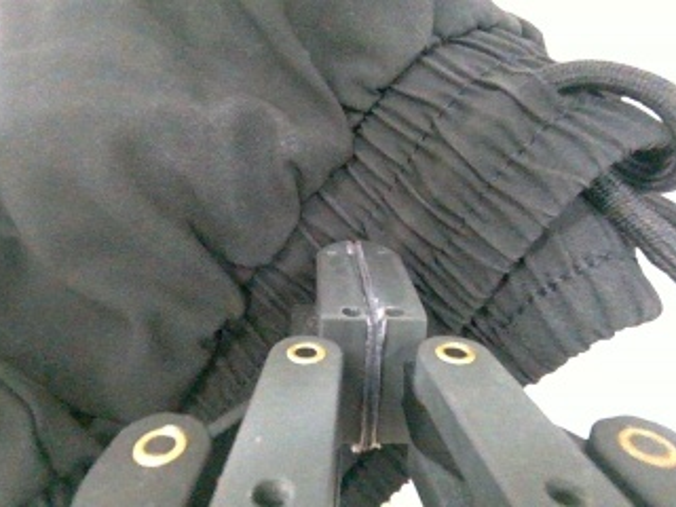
Estimate the distance from the camera to the gathered elastic waistband seen at 482,201. Use meters. Reply in plain English.
Answer: The z-distance from the camera to the gathered elastic waistband seen at 482,201 is 0.098 m.
Along the viewing direction, how far away is the black drawstring seen at 672,159 in meters? Reply in plain English.
Answer: The black drawstring seen at 672,159 has a depth from the camera of 0.098 m.
What distance separates pixel 322,210 from the gathered elastic waistband seen at 482,201 in meters? Reply in plain English.
Answer: Measured in 3D, the distance from pixel 322,210 to the gathered elastic waistband seen at 482,201 is 0.041 m.
Find the real distance, not the image one, between the black drawstring seen at 672,159 and pixel 246,53. Use meters. Reply in plain English.
Answer: The vector from the black drawstring seen at 672,159 to pixel 246,53 has a length of 0.095 m.
At what distance from the camera does pixel 322,210 appear in meters? Reply in plain English.
Answer: The distance from the camera to pixel 322,210 is 0.120 m.
For my depth test, please say which of pixel 588,271 and pixel 170,301 is the farther object. Reply in plain English.
Answer: In this photo, of pixel 588,271 and pixel 170,301, the more distant one is pixel 170,301.
